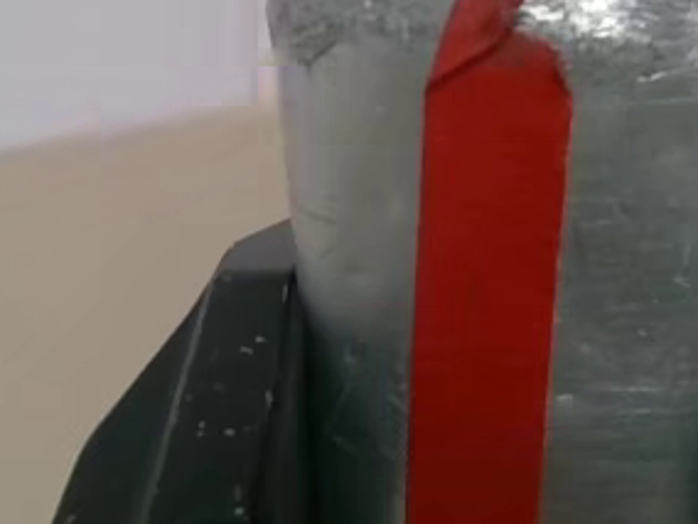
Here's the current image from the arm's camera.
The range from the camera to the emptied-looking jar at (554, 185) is 6.1 centimetres.
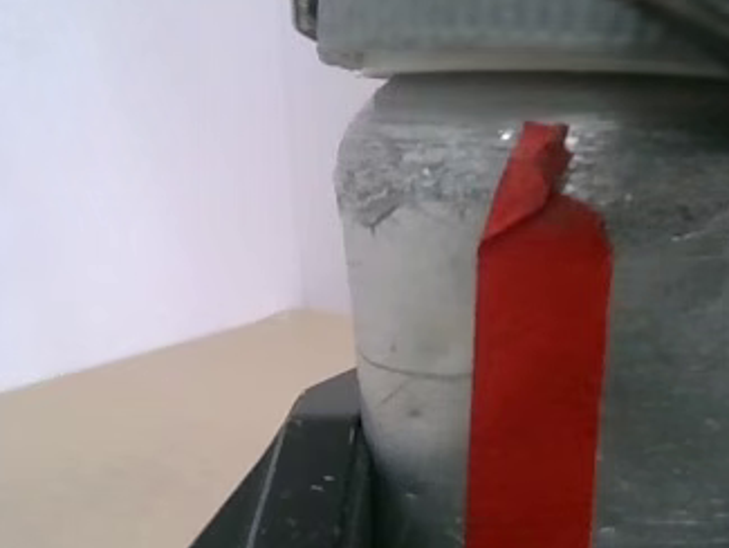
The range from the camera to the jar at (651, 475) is 6.2 centimetres.
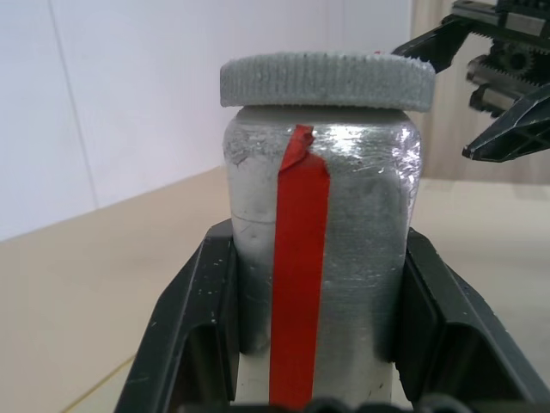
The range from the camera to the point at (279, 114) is 6.4 centimetres.
